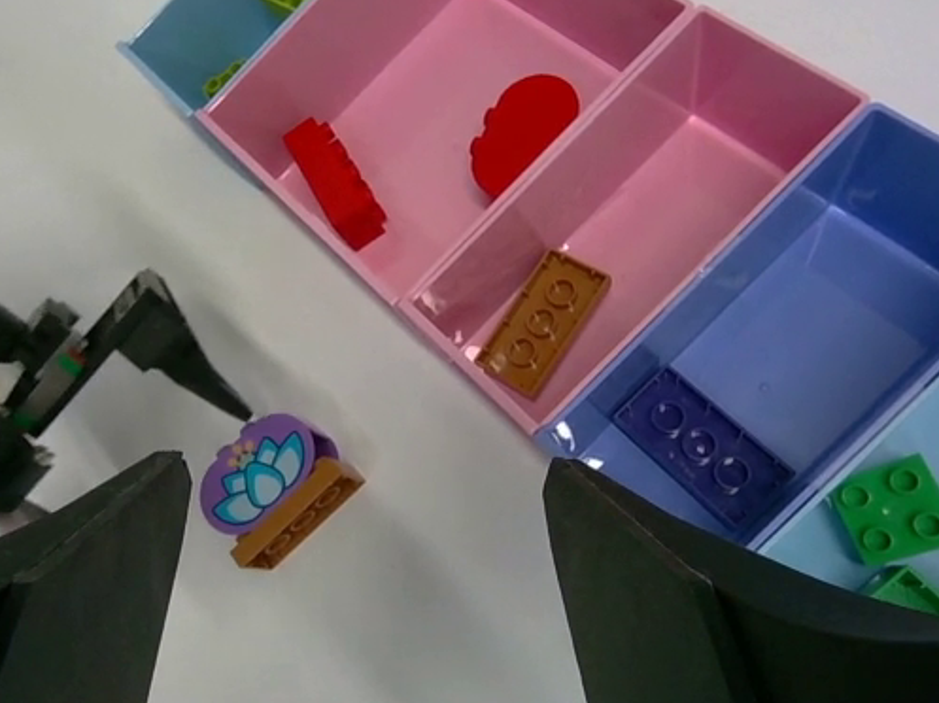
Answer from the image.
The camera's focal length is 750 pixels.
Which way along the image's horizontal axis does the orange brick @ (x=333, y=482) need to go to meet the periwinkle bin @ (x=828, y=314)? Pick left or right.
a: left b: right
b

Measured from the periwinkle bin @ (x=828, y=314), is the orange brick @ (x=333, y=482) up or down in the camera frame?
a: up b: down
b

